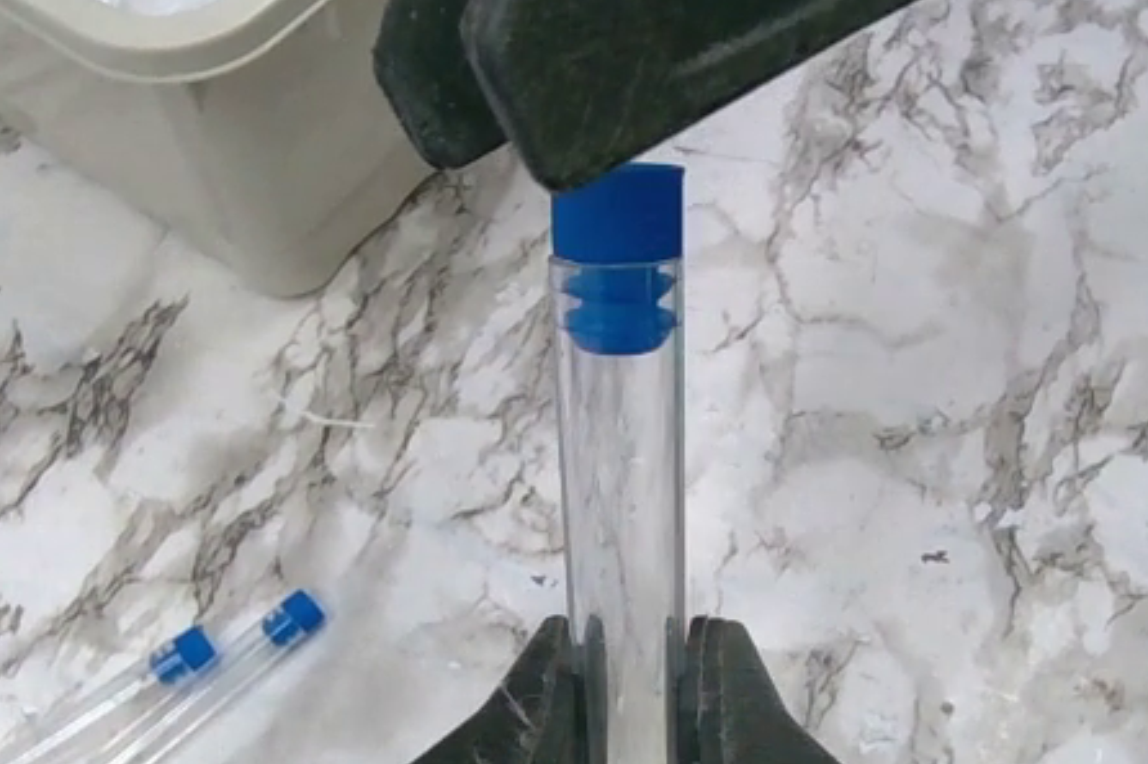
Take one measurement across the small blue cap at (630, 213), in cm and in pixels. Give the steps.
True span ≈ 1.2 cm
Edge pixels: (552, 213), (683, 213)
Span in the image = 683 − 552 = 131 px
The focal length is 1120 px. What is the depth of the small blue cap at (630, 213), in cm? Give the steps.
Distance from the camera = focal length × true span / span in the image = 1120 × 1.2 / 131 = 10.3 cm
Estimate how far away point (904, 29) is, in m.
0.494
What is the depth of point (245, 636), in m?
0.353
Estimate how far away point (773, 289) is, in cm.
42.9
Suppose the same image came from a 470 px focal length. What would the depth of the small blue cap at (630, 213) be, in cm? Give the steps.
Distance from the camera = focal length × true span / span in the image = 470 × 1.2 / 131 = 4.3 cm
